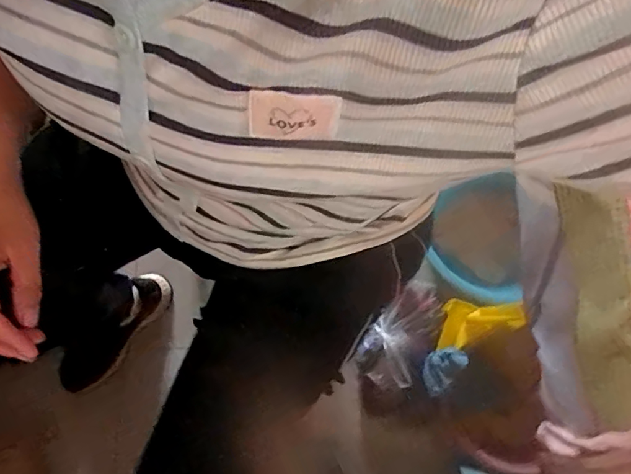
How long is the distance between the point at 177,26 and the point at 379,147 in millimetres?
111

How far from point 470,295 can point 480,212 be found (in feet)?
0.829

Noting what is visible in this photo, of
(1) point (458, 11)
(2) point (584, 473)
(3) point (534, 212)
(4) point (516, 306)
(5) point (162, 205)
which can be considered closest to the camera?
(1) point (458, 11)

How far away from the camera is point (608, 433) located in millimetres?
484

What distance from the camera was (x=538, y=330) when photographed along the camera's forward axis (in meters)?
0.632

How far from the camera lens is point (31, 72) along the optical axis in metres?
0.255

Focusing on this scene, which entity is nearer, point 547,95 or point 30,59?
point 547,95

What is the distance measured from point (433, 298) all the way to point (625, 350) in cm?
39.6

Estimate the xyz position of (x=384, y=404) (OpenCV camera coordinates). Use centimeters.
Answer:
(12.3, 29.8, 87.2)

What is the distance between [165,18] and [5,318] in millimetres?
255

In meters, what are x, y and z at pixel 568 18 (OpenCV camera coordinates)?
(0.093, -0.080, 0.179)

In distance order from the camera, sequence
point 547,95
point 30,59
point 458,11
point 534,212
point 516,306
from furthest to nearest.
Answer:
point 516,306
point 534,212
point 30,59
point 547,95
point 458,11

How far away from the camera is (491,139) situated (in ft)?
0.773

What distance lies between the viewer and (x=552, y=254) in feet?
2.025

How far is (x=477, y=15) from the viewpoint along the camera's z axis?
17.1cm

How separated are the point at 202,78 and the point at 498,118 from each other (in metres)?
0.137

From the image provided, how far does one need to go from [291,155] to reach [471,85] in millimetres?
95

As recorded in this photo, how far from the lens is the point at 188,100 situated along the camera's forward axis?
23.8 centimetres

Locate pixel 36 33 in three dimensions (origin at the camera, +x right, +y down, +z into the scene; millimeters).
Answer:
(-137, -100, 241)

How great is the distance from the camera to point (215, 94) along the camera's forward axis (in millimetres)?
229

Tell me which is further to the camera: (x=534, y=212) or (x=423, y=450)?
(x=423, y=450)

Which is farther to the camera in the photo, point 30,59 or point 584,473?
point 584,473

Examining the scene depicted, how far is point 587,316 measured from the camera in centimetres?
52.6
